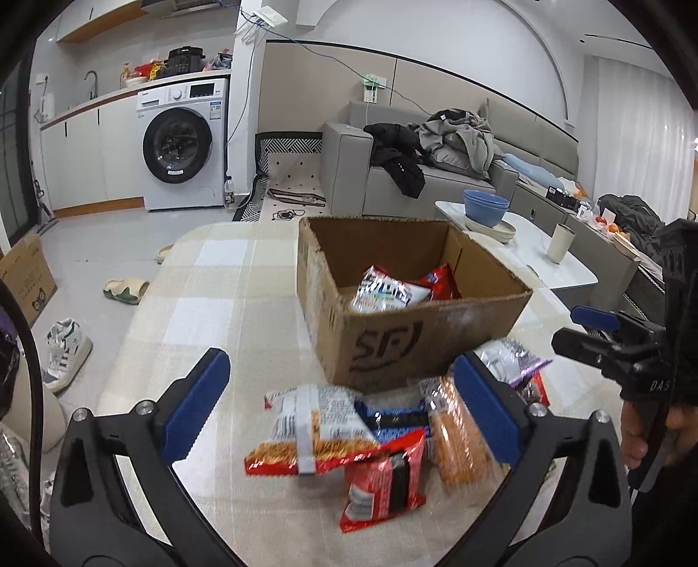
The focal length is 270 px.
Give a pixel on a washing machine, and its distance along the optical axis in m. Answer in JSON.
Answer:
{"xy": [183, 144], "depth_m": 1.946}

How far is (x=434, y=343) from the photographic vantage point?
0.26 meters

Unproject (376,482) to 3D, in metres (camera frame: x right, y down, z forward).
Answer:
(0.028, 0.169, 0.168)

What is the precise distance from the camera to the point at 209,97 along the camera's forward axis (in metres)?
1.75

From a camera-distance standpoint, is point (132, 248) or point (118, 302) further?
point (132, 248)

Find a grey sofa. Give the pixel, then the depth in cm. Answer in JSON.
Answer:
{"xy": [379, 191], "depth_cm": 216.0}

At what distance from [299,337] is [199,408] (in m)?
0.30

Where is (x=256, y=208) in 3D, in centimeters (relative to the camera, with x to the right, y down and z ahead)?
(-78.7, -61.7, 235.6)

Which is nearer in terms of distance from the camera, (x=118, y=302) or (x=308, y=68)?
(x=118, y=302)

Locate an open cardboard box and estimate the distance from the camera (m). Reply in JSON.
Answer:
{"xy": [419, 345], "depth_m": 0.256}

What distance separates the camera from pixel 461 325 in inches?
10.11

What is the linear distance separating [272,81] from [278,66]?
0.19 metres

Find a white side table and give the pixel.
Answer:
[524, 257]

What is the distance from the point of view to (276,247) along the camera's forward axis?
560mm

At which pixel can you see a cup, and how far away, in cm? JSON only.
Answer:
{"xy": [561, 242], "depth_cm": 92.2}

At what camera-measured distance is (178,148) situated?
1.95 m

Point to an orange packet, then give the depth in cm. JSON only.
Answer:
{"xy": [458, 441], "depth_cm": 20.1}

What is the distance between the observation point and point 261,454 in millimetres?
166

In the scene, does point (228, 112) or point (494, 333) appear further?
point (228, 112)

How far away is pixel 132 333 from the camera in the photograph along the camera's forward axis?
1.018 feet

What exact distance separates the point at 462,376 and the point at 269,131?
3.09 meters

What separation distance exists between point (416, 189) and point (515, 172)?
3.597 feet

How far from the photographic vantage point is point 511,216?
4.772 feet
